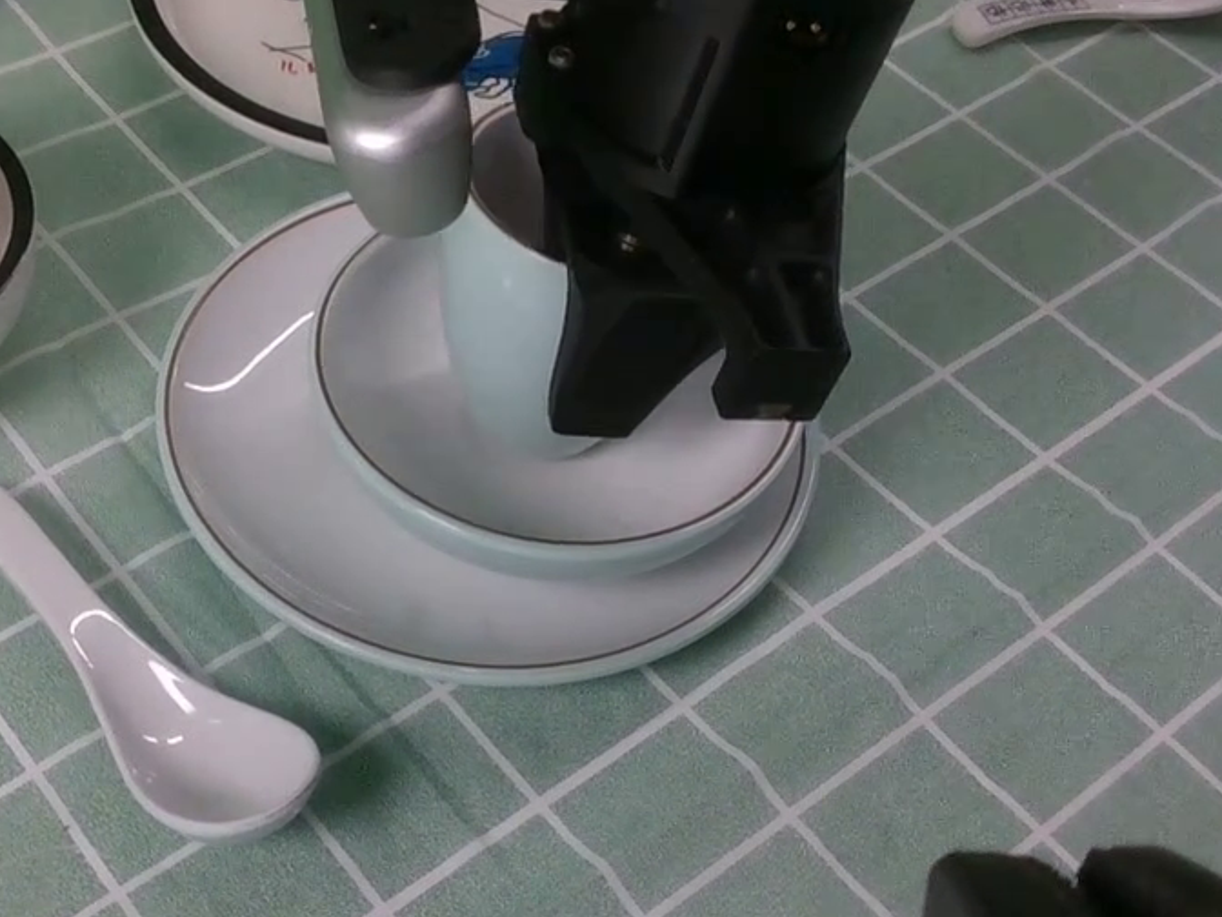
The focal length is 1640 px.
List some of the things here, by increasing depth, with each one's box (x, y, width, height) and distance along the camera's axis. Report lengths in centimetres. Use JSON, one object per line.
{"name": "white plate", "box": [311, 235, 493, 344], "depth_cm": 44.5}
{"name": "white plate", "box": [160, 198, 658, 488], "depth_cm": 44.6}

